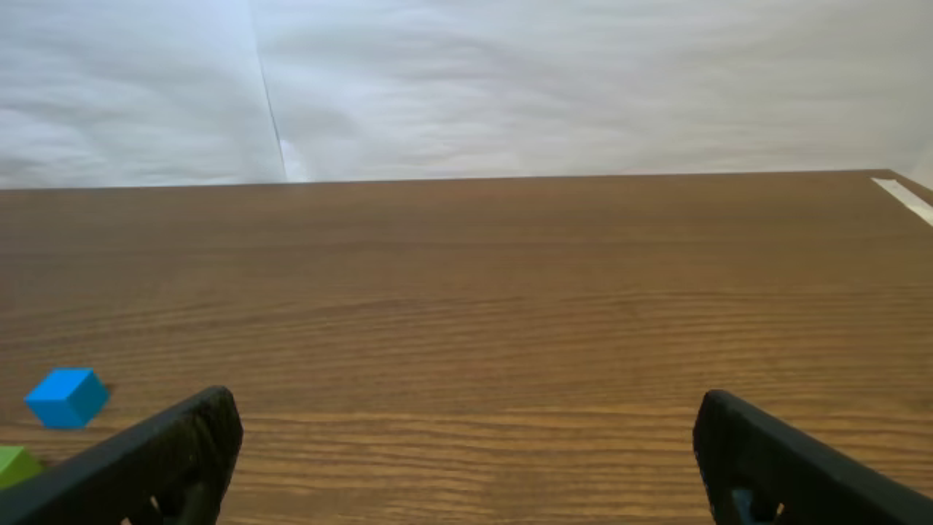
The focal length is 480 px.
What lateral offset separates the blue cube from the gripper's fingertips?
253 millimeters left

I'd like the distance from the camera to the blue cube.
297 millimeters

